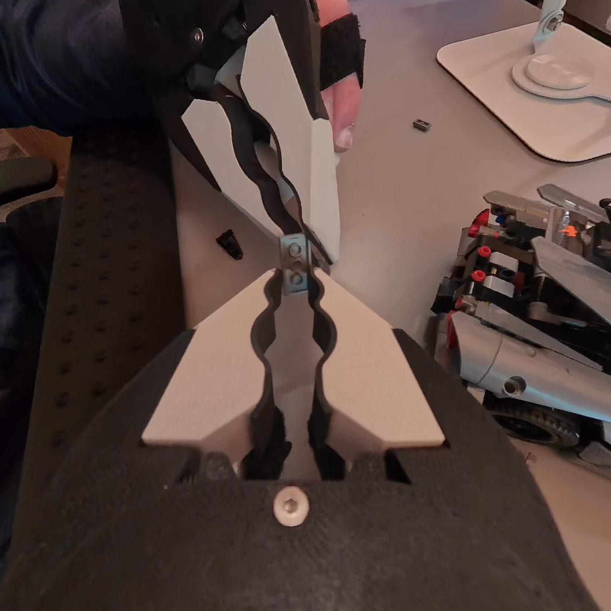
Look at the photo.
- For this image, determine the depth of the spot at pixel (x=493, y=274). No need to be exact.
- 6 in
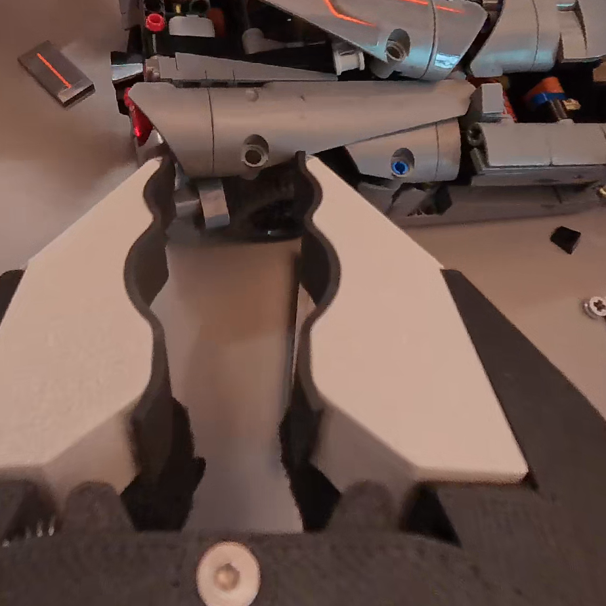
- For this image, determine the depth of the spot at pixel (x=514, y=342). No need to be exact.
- 3 in
